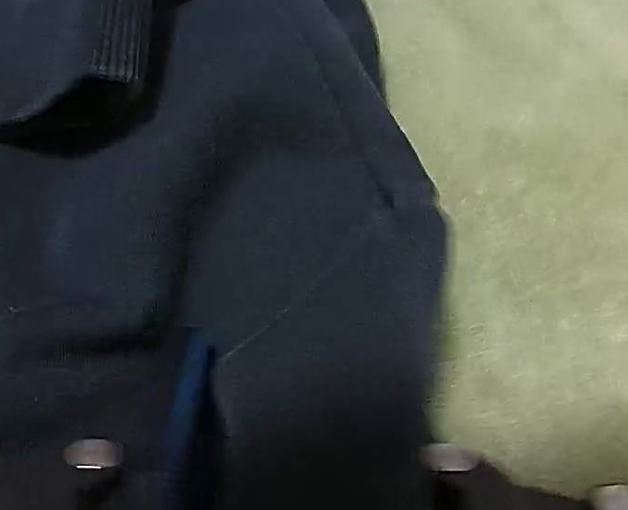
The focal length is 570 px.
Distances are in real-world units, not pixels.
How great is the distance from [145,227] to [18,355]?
42 millimetres

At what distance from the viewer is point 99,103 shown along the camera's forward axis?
0.481ft

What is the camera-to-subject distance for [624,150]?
150 millimetres

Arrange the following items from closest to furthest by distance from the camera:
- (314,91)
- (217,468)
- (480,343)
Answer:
1. (217,468)
2. (480,343)
3. (314,91)

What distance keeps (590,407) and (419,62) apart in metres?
0.119

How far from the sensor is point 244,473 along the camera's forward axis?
10.4cm

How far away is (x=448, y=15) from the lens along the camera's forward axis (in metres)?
0.188

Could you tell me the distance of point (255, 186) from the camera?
0.455 ft

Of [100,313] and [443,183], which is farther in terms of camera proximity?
[443,183]

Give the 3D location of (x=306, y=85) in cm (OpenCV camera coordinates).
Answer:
(-0.2, -4.6, 15.0)

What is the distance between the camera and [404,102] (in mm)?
168

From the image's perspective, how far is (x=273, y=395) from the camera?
0.365ft

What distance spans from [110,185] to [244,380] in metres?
0.060

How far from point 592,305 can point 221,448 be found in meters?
0.093

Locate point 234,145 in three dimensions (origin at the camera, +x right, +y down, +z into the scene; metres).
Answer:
(-0.020, -0.028, 0.142)

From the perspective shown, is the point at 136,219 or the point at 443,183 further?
the point at 443,183

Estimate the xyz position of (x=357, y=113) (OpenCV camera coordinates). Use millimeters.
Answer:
(12, -38, 149)

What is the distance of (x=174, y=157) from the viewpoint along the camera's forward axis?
13.7cm

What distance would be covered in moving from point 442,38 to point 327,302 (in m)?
0.110

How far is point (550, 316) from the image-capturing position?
0.129 meters

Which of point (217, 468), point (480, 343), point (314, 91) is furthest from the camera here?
point (314, 91)

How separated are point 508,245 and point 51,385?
0.113 meters

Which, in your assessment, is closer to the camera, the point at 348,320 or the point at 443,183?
the point at 348,320
